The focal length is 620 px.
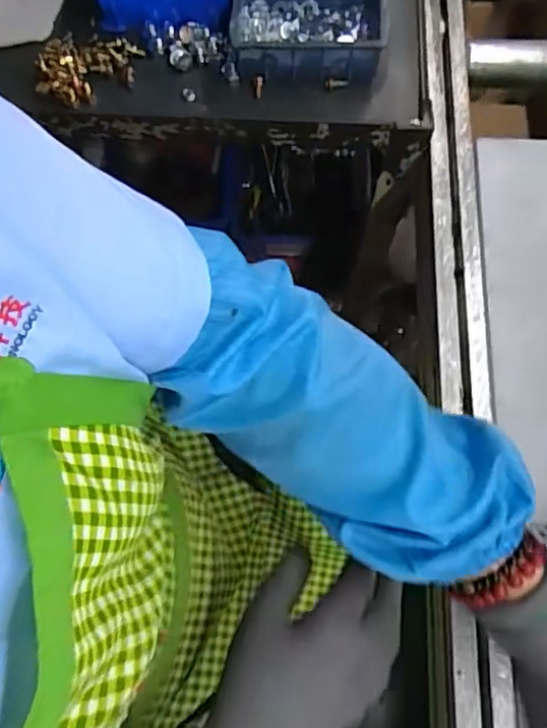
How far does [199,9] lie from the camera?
57.5 cm

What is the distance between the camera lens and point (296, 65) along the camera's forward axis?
22.21 inches

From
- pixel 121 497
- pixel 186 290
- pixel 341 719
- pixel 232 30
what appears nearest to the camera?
pixel 121 497

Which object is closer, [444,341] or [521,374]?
[444,341]

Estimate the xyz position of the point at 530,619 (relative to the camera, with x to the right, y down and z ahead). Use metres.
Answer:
(0.141, 0.138, 0.369)

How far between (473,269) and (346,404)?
0.260 m

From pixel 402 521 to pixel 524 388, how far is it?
0.282 metres

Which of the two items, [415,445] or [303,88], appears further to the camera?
[303,88]

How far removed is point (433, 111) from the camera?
570 mm

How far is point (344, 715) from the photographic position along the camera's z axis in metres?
0.406

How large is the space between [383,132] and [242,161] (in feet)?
1.352

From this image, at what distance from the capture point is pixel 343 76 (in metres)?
0.569

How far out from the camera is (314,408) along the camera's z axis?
0.343 metres

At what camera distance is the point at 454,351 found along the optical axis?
0.512 m

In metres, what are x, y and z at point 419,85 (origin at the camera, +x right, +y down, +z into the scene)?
(0.142, -0.273, 0.583)

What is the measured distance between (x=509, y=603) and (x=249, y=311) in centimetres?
22.1

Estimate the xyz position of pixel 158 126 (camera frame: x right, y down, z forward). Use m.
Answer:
(-0.112, -0.233, 0.577)

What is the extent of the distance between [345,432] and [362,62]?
384 millimetres

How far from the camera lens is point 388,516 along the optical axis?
356mm

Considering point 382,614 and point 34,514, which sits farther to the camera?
point 382,614

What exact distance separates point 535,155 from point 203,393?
42.8 centimetres

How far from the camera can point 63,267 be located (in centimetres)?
23.8

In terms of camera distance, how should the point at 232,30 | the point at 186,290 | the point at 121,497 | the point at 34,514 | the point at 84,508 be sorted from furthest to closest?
the point at 232,30 → the point at 186,290 → the point at 121,497 → the point at 84,508 → the point at 34,514
